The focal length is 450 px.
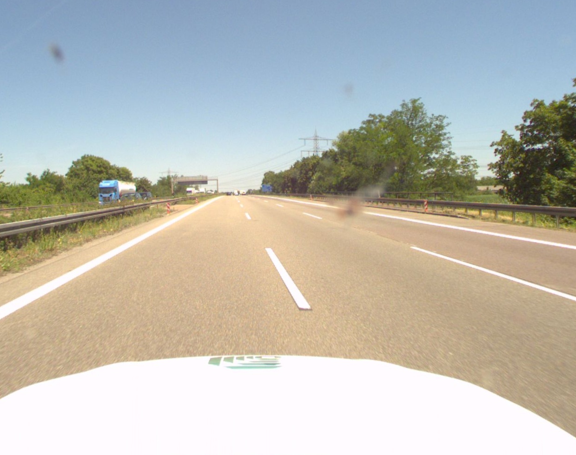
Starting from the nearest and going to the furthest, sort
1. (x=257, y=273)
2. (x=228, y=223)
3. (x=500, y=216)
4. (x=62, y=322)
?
1. (x=62, y=322)
2. (x=257, y=273)
3. (x=228, y=223)
4. (x=500, y=216)

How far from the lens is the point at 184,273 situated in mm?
8290

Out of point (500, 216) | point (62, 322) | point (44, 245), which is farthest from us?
point (500, 216)

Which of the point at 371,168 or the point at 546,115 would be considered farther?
the point at 371,168

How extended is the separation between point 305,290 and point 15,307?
13.3 ft

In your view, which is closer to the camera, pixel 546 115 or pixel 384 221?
pixel 384 221

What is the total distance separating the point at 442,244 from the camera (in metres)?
12.5

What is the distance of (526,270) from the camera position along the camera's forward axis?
8706 mm

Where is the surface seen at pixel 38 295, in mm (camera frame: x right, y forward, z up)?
(-3762, 6502, -1008)

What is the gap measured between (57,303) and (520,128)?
35093 millimetres

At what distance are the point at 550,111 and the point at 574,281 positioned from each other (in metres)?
28.1

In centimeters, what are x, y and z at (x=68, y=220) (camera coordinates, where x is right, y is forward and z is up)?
(-745, 1447, 23)

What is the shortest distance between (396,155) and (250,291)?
5182 centimetres

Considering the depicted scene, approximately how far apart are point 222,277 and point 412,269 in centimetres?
353

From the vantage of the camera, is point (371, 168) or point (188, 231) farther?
point (371, 168)

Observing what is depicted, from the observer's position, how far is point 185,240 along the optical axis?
1338cm

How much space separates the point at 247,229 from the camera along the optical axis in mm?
17193

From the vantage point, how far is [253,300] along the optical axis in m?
6.15

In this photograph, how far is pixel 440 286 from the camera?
24.1 feet

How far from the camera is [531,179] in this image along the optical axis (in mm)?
31804

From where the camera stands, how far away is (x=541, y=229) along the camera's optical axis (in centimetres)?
1665

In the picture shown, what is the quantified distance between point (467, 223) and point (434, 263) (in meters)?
11.1

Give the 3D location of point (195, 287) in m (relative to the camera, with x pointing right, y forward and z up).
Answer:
(-1.48, 6.98, -0.92)
